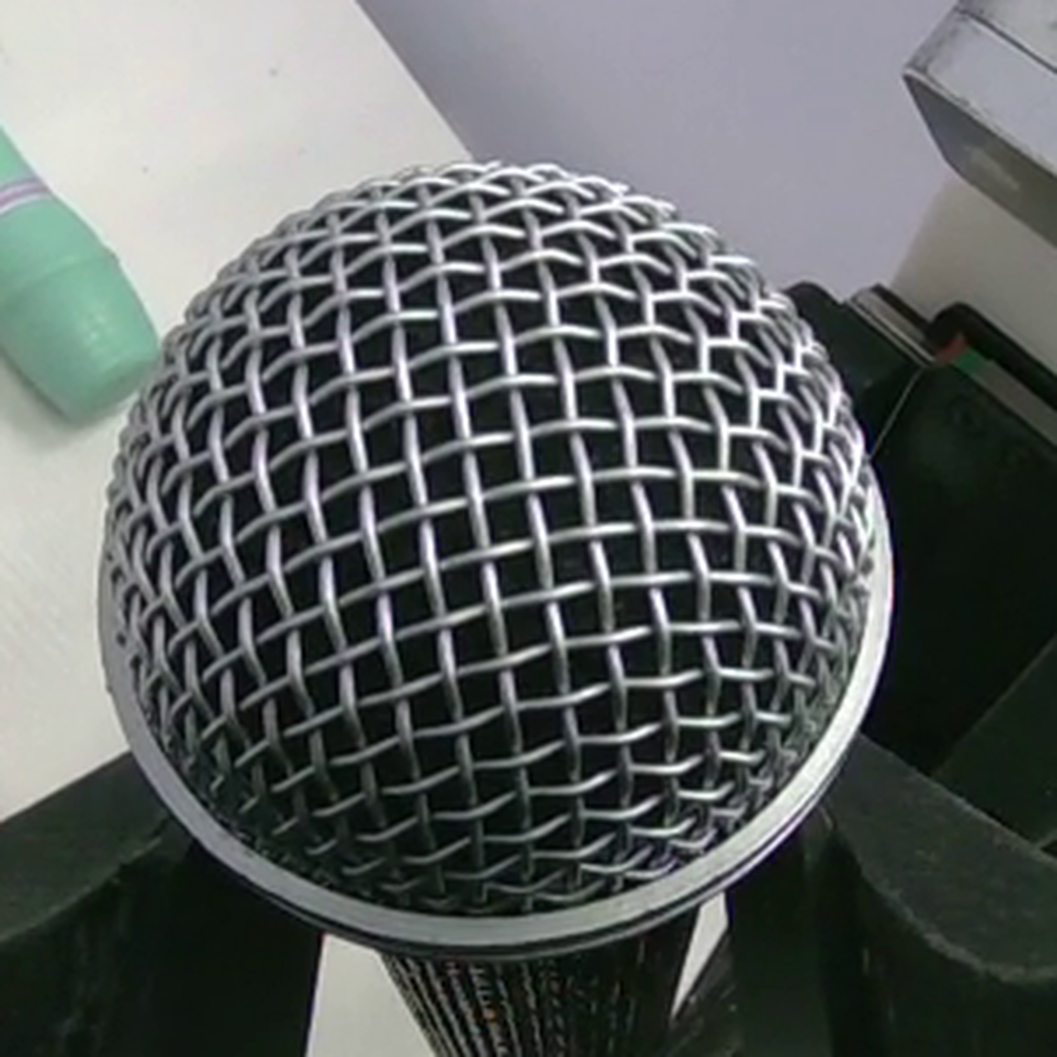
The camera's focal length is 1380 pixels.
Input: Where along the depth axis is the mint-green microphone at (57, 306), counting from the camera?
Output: It's roughly 414 millimetres from the lens.
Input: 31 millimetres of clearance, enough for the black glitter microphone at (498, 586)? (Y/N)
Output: N
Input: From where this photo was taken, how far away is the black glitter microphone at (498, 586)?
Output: Its depth is about 79 millimetres.
